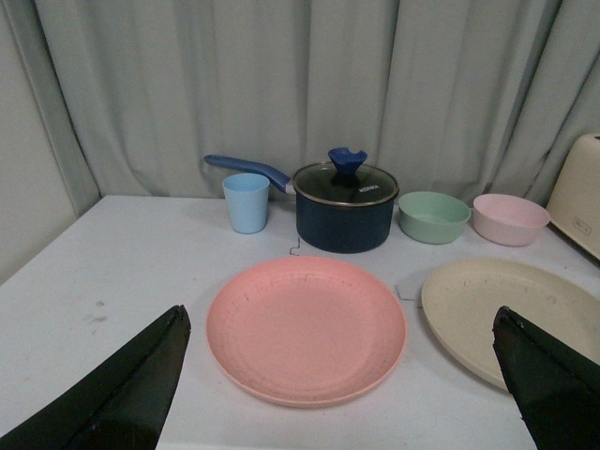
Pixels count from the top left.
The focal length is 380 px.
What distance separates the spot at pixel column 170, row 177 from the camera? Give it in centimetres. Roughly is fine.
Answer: 70 cm
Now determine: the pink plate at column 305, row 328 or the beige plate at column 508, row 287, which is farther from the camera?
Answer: the beige plate
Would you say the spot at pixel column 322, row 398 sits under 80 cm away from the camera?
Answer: yes
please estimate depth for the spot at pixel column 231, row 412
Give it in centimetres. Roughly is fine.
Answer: 35 cm
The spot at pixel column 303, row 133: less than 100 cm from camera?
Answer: yes
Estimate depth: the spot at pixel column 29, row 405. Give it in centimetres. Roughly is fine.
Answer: 36 cm
